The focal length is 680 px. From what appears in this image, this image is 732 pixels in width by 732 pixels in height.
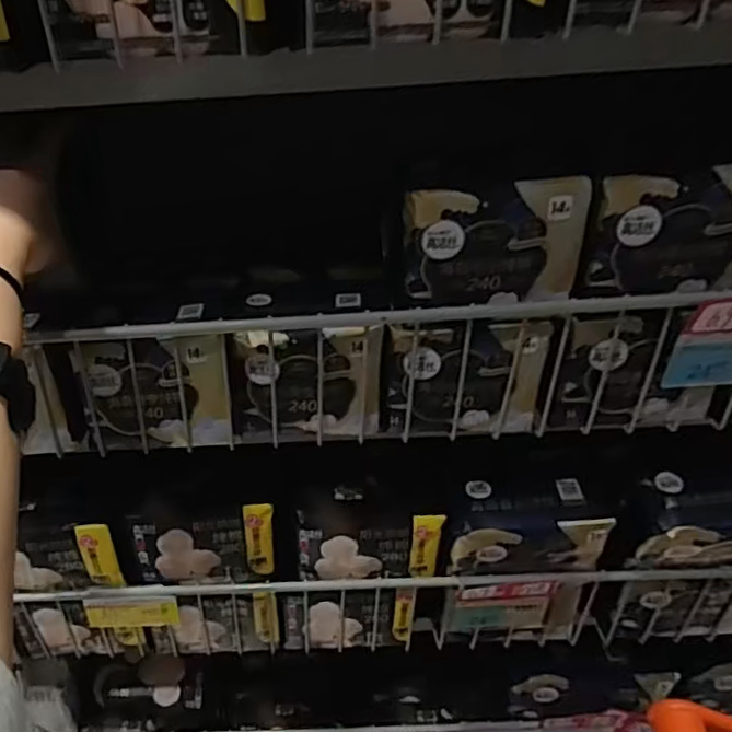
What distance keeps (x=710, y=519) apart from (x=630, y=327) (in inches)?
7.76

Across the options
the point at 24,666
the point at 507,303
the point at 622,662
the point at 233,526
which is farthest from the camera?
the point at 622,662

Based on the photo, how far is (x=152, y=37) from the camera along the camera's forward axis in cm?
34.3

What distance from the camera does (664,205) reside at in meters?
0.44

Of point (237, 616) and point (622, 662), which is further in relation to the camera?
point (622, 662)

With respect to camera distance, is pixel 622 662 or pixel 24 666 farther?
pixel 622 662

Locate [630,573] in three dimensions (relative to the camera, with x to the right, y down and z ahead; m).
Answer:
(0.215, 0.178, 0.610)

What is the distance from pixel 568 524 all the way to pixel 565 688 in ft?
0.88

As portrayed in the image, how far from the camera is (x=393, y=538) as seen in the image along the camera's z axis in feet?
1.83

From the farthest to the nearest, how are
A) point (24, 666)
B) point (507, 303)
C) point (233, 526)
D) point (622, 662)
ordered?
point (622, 662) → point (24, 666) → point (233, 526) → point (507, 303)

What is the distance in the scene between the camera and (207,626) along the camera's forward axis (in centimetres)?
59.5

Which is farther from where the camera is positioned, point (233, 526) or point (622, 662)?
point (622, 662)

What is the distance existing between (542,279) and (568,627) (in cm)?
36.7

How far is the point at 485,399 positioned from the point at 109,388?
0.26m

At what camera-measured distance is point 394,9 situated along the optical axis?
350mm

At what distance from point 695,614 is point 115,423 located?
53.8 centimetres

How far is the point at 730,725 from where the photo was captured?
0.53 m

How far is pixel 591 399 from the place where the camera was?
19.90 inches

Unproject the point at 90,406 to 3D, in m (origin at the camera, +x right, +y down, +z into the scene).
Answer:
(-0.193, 0.029, 0.446)

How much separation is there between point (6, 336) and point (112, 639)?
395 millimetres

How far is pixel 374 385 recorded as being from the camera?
18.68 inches

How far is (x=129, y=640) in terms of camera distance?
0.59m

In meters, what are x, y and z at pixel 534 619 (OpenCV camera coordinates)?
(0.144, 0.230, 0.630)
